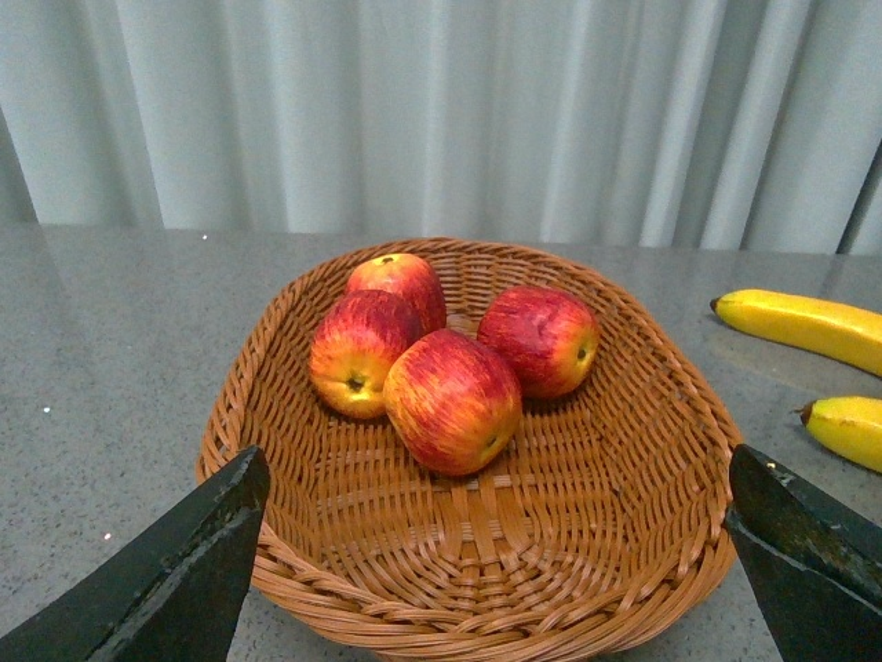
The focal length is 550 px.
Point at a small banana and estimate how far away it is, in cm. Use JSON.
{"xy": [834, 330], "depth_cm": 42.1}
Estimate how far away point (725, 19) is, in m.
0.56
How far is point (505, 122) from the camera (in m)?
0.62
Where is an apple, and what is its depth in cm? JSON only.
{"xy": [451, 392], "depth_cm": 25.9}
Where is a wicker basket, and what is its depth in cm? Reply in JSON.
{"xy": [568, 552], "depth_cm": 24.9}
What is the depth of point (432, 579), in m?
0.24
